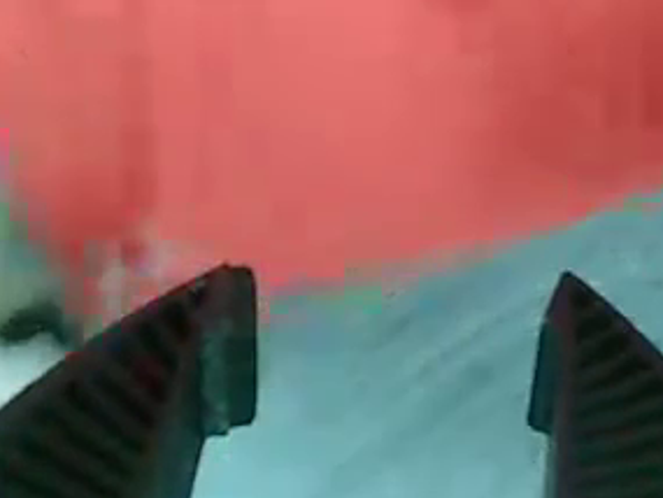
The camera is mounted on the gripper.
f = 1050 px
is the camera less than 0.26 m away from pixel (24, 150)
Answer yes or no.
Yes.
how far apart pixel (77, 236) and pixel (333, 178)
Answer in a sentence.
The Euclidean distance from pixel (77, 236) to pixel (333, 178) measures 0.053 m.
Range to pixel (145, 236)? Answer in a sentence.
The distance from the camera to pixel (145, 236) comes out to 0.212 m.
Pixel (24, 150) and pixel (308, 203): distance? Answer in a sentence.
In the real scene, pixel (24, 150) and pixel (308, 203) are separated by 0.056 m, point to point.
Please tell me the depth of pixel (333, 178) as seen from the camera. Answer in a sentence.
The camera is separated from pixel (333, 178) by 0.203 m.
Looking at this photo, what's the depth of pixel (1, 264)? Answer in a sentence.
In this image, the depth of pixel (1, 264) is roughly 0.217 m.
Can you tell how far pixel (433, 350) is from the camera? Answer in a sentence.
From the viewpoint of this photo, pixel (433, 350) is 0.227 m away.
